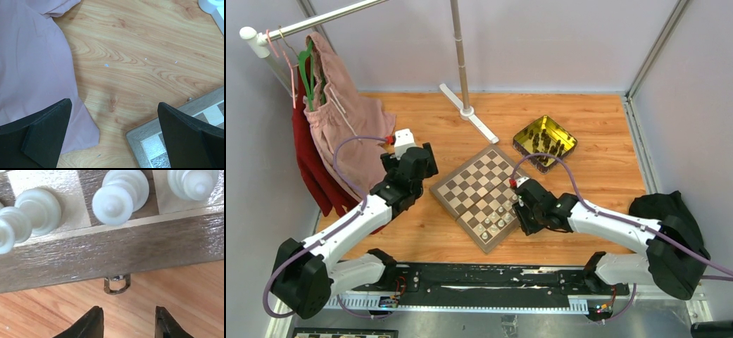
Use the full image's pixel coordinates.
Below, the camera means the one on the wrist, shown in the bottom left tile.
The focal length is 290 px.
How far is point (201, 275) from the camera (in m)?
0.162
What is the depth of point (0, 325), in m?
0.186
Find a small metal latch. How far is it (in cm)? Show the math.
Location: (116, 284)
Edge pixels: (104, 287), (130, 282)
Size in the image = √((130 − 104)² + (287 − 282)²) = 26 px
True size ≈ 1.5 cm
Distance from the camera = focal length × true size ÷ size in the image = 290 × 1.5 ÷ 26 = 16.7 cm
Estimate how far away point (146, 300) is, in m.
0.170
